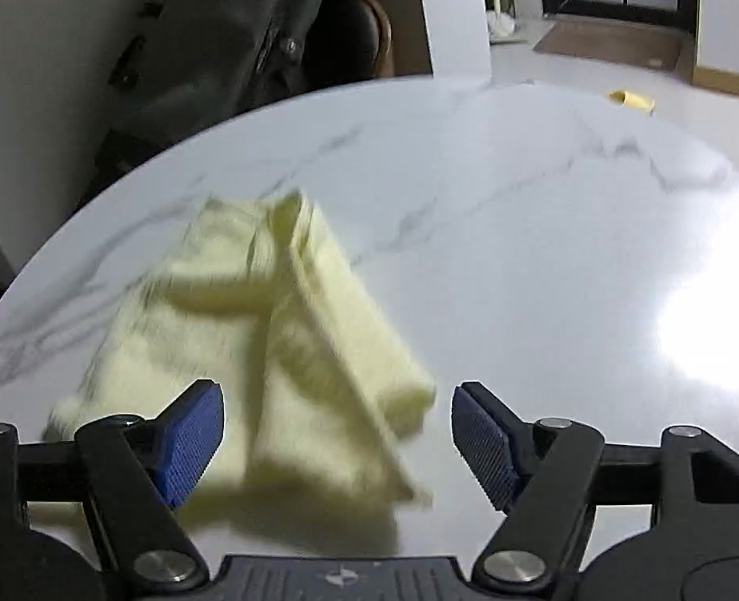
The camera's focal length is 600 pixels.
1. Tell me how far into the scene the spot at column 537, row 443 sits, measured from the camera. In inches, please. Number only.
4.1
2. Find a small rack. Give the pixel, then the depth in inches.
No small rack in this image.
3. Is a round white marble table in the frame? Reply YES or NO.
YES.
